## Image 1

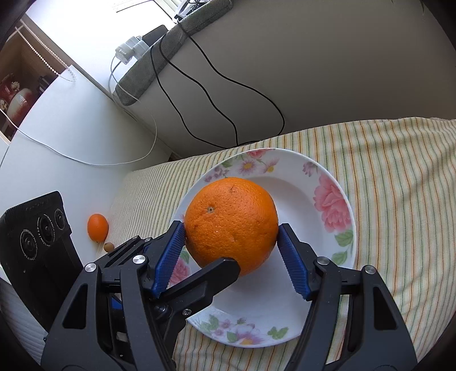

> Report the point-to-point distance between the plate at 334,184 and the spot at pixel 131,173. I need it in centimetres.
Roughly 47.2 cm.
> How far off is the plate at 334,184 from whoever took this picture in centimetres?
Roughly 10.9 cm.
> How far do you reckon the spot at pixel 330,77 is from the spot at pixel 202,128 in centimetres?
Roughly 32.2 cm.
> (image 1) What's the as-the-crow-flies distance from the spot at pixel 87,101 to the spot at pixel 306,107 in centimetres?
Roughly 59.0 cm.
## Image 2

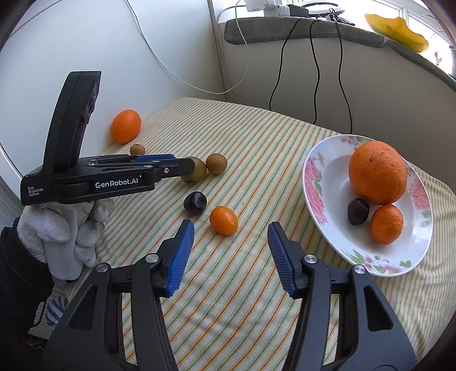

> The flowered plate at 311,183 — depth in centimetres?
Roughly 15.2 cm.
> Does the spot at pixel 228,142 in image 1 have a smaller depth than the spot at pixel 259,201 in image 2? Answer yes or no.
No.
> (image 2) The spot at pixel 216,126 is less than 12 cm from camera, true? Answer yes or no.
No.
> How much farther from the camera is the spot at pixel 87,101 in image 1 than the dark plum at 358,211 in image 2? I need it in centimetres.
22.4 cm.
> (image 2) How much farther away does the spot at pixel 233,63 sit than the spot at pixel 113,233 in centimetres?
Roughly 26.1 cm.
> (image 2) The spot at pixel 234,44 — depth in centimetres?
Roughly 38.3 cm.
